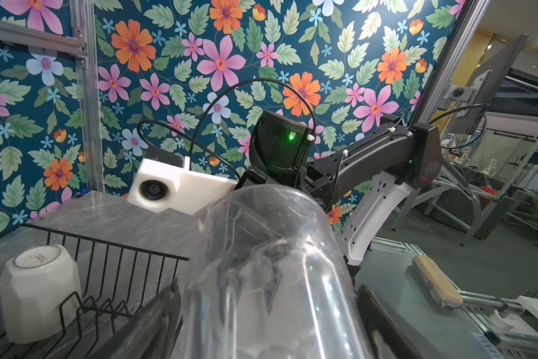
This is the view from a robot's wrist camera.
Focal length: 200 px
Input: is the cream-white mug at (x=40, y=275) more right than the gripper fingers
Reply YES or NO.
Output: NO
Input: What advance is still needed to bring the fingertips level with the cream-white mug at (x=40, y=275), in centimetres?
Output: I'd say 13.3 centimetres.
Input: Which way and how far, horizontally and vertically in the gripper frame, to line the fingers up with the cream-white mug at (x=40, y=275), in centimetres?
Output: Shift 31.0 centimetres to the left and 14.2 centimetres down.
